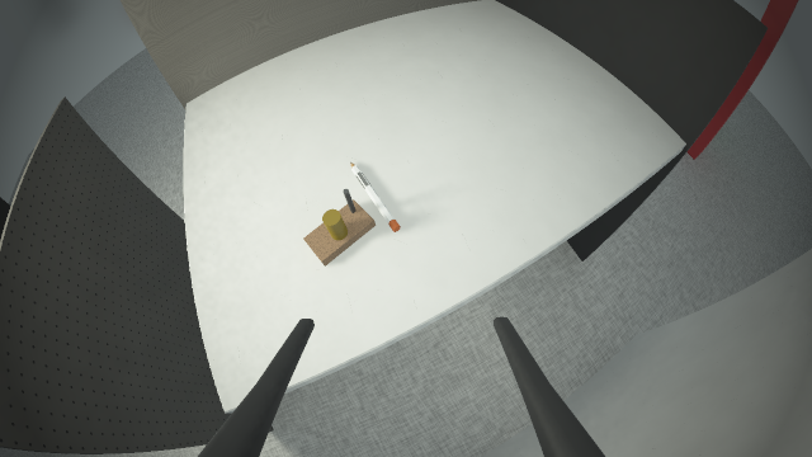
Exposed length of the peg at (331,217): 4 cm
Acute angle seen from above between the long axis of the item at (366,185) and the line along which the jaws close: 59°
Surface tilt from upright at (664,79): 0°
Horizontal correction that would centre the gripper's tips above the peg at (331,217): 18 cm
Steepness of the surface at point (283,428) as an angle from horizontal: 0°
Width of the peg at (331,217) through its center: 2 cm
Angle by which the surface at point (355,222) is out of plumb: 89°
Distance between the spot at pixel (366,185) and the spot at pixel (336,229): 9 cm
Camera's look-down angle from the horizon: 62°
